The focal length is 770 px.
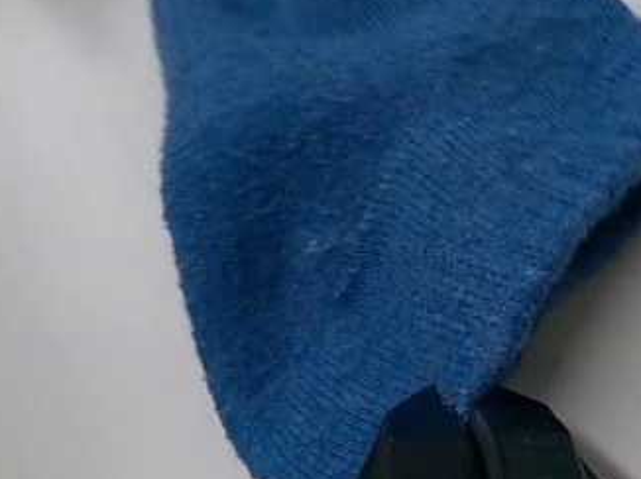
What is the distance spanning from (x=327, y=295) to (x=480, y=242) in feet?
0.083

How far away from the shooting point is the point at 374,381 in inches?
4.00

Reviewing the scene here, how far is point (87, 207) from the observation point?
0.162 meters

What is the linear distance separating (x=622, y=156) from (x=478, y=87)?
0.080 ft

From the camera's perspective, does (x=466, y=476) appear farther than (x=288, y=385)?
No

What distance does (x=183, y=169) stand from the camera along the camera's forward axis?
0.398ft

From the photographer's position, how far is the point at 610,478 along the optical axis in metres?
0.091

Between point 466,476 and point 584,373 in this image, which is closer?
point 466,476

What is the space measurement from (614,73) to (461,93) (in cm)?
2.1

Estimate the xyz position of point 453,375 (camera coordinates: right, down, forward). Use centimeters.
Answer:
(1.6, 1.7, 9.3)

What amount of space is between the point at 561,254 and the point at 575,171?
12 millimetres

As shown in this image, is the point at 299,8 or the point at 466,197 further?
the point at 299,8

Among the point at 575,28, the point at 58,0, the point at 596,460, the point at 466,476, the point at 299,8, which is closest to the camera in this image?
the point at 466,476

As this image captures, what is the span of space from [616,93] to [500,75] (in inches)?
0.66

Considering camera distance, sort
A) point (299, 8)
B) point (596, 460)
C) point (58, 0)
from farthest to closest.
1. point (58, 0)
2. point (299, 8)
3. point (596, 460)

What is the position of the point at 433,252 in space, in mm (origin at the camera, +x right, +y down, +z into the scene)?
(15, 2, 102)

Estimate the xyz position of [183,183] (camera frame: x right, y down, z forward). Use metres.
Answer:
(-0.021, -0.008, 0.121)

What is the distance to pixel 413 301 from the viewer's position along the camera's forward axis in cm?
10.2

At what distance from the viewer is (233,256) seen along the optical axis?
0.385ft

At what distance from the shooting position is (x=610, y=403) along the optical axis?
0.094 m

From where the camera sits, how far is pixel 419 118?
111 millimetres

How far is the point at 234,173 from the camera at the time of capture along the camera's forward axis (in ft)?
0.384

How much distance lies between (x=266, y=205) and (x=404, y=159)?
2.2 cm
